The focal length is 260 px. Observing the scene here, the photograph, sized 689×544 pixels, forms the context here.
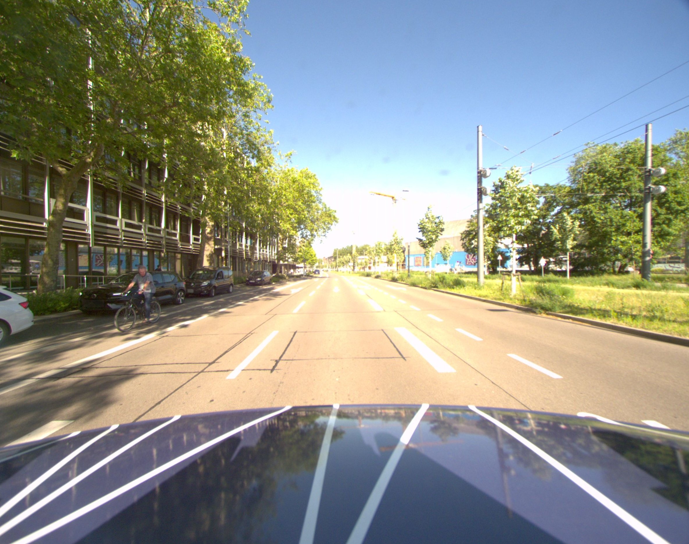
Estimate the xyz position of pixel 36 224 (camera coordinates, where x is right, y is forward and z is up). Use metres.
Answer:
(-17.21, 14.20, 2.65)

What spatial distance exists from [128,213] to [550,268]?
6238 cm

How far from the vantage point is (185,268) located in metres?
31.4

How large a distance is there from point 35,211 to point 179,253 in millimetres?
14284

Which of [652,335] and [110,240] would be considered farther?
[110,240]

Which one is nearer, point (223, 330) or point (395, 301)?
point (223, 330)

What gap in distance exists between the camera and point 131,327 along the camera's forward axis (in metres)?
7.12

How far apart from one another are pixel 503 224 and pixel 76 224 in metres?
25.0

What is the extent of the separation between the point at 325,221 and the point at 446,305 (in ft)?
97.7

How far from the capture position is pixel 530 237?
46.1 meters

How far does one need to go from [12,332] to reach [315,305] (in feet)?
29.1

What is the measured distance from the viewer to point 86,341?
6.64 metres

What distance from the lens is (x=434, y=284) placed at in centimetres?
1713

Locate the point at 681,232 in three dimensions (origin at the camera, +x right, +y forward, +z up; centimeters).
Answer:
(4401, 3608, 515)

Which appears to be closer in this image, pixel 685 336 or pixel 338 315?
pixel 685 336

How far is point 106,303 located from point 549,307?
14.0m

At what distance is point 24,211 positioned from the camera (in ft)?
45.7

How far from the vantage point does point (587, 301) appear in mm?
11025

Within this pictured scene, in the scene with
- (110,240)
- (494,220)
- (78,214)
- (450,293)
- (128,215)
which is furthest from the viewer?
(128,215)

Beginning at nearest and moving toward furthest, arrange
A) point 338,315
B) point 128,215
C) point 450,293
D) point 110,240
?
point 338,315
point 450,293
point 110,240
point 128,215

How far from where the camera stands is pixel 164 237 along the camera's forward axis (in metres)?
24.2

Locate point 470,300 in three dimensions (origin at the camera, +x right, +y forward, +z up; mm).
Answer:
(5666, 12094, -1281)

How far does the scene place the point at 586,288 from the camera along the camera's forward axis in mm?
16988
